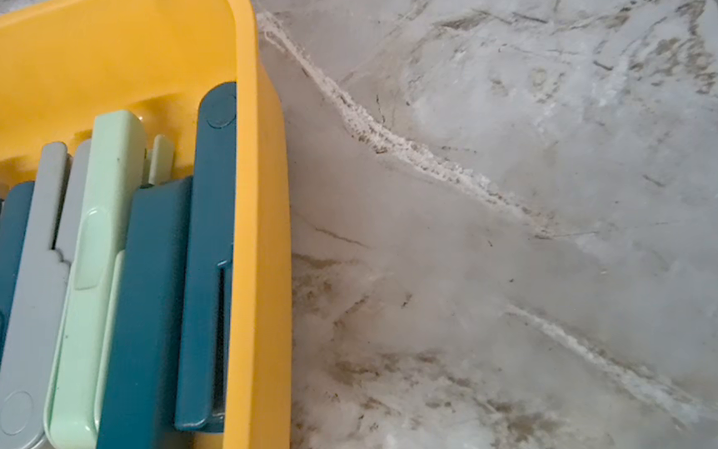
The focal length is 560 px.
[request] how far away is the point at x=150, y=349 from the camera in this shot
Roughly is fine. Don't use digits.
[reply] Eight inches
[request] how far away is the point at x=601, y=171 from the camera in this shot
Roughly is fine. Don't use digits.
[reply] Nine inches
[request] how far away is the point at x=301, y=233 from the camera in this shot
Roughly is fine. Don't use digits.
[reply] Ten inches
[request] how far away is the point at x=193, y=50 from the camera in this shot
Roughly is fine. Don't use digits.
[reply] Ten inches
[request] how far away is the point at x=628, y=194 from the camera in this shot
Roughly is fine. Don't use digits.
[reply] Nine inches
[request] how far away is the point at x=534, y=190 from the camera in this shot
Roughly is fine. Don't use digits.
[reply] Nine inches
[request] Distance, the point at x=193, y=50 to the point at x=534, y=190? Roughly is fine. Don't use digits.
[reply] Six inches
